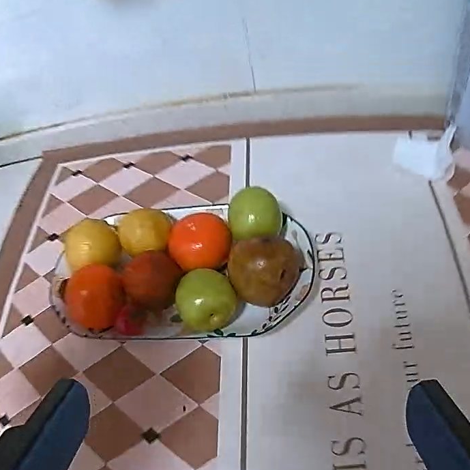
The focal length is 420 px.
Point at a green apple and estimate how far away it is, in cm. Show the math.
Location: (205, 294)
Edge pixels: (191, 271), (219, 327)
Span in the image = √((219 - 191)² + (327 - 271)²) = 63 px
True span ≈ 5.6 cm
Depth = focal length · true span / span in the image = 420 · 5.6 / 63 = 37.3 cm
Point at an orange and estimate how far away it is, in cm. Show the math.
Location: (201, 236)
Edge pixels: (168, 243), (231, 239)
Span in the image = √((231 - 168)² + (243 - 239)²) = 63 px
True span ≈ 6.2 cm
Depth = focal length · true span / span in the image = 420 · 6.2 / 63 = 41.3 cm
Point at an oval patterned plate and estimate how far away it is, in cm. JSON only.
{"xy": [254, 319], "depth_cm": 38.9}
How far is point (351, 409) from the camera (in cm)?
34.2
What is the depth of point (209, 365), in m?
0.383
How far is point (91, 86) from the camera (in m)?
0.531
